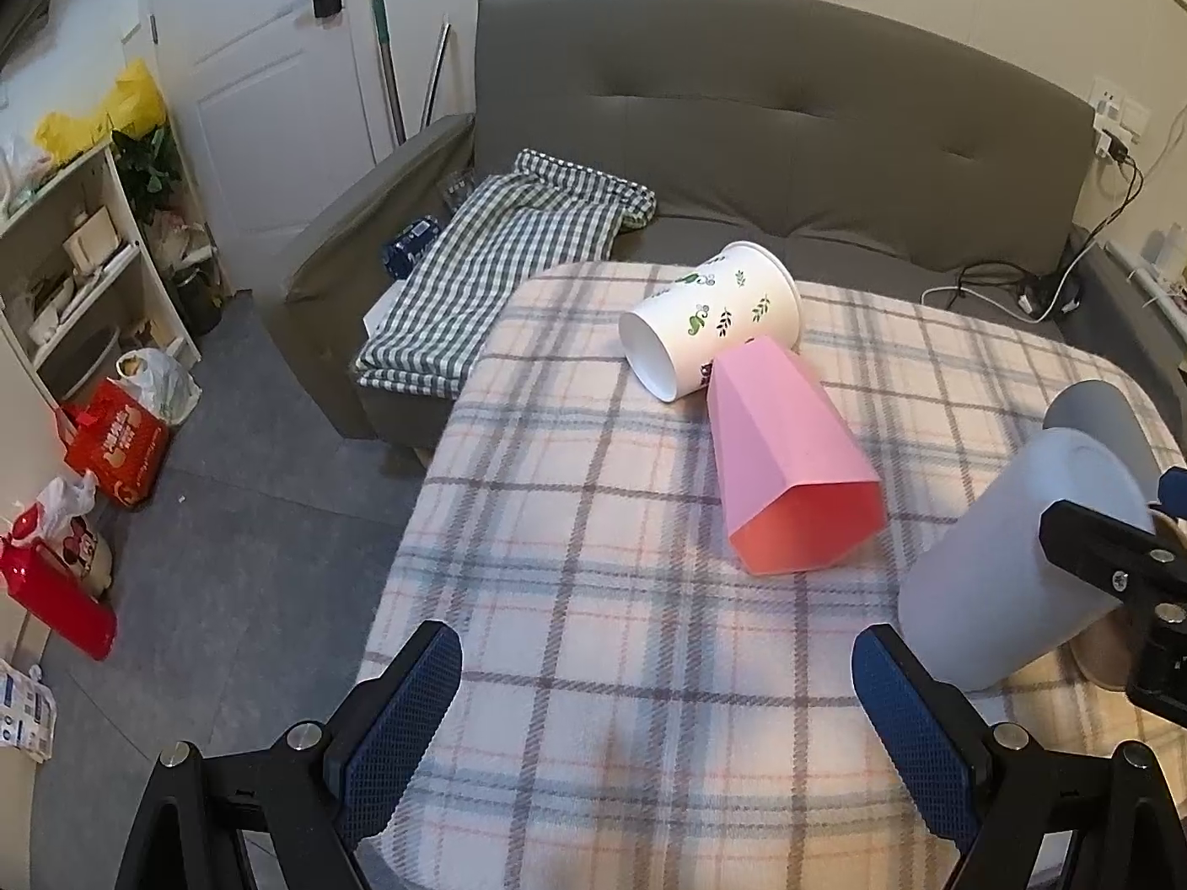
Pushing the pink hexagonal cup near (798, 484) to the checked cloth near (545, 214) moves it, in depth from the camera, farther
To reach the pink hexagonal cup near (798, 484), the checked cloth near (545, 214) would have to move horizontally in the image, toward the right.
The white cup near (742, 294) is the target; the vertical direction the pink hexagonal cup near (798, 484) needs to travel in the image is up.
